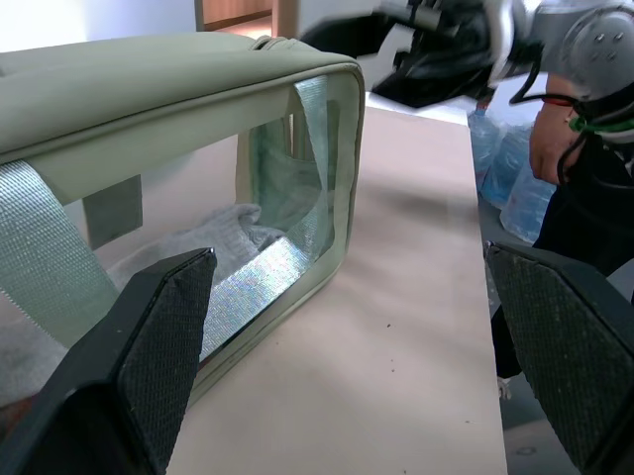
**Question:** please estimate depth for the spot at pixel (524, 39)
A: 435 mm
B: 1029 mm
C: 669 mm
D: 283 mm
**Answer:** D

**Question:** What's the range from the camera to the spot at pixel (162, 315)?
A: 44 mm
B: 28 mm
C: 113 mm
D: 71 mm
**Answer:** D

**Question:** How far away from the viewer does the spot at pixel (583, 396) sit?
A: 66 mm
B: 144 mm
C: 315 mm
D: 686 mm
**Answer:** A

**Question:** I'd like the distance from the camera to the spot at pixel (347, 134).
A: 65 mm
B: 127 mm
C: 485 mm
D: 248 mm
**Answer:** D

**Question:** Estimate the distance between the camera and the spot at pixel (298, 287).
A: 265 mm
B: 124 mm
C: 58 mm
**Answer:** A

